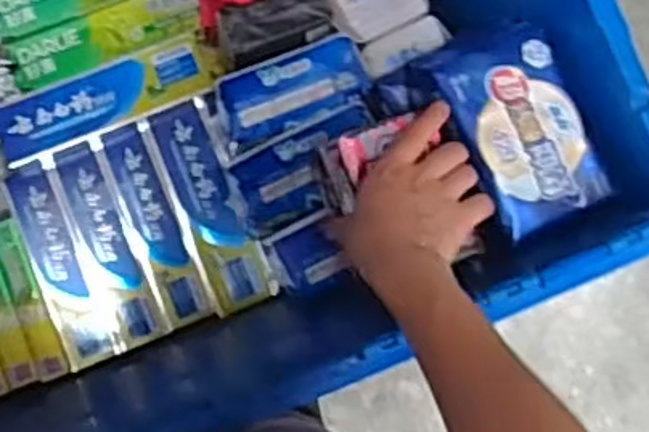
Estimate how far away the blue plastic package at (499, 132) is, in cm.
70.2
